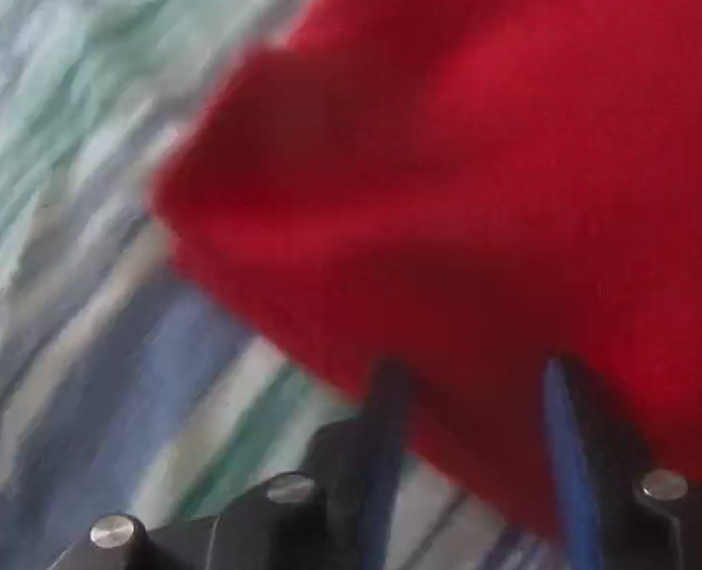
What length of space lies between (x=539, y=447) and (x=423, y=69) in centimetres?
11.5

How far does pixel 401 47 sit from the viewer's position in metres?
0.18

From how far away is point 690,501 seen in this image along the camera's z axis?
0.225ft

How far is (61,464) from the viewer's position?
172 millimetres

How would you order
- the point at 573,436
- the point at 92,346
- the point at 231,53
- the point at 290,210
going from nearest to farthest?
1. the point at 573,436
2. the point at 290,210
3. the point at 92,346
4. the point at 231,53

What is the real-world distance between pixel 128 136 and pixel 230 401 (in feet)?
0.42

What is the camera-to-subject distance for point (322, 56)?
177 mm

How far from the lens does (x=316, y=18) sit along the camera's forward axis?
0.19m

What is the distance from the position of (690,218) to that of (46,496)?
206mm

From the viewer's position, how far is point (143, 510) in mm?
156

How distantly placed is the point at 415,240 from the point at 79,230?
0.14 m

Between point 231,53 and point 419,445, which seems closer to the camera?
point 419,445

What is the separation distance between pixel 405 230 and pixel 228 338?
0.204 ft

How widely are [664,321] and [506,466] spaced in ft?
0.16

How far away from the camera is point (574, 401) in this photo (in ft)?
0.32

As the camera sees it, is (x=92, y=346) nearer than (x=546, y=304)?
No

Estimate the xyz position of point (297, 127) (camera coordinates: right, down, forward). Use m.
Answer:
(-0.016, -0.044, 0.168)

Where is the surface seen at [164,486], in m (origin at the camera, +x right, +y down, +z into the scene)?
(-0.054, 0.057, 0.157)

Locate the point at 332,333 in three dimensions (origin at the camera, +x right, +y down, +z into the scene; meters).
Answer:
(-0.005, 0.012, 0.147)

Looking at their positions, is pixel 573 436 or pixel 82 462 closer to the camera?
pixel 573 436

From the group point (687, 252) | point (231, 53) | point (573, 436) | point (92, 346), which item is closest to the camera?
point (573, 436)

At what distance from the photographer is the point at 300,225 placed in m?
0.16

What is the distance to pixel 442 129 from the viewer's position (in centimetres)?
16.0
